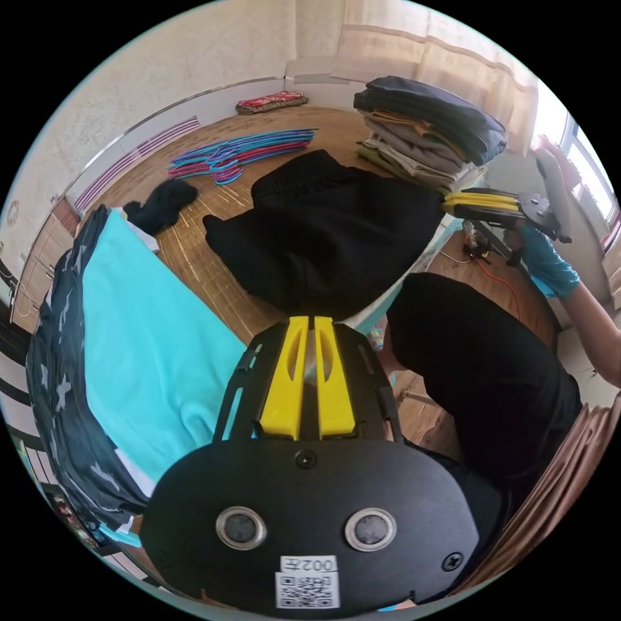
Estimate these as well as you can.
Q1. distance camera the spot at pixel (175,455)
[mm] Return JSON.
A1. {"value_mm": 111}

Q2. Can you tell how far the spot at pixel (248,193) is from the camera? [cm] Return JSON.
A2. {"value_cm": 33.0}

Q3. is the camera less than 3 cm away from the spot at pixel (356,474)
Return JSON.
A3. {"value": false}

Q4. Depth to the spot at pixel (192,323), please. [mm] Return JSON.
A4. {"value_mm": 199}

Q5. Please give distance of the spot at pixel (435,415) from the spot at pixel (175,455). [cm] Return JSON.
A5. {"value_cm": 95.5}

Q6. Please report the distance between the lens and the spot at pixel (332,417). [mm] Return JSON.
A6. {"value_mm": 63}

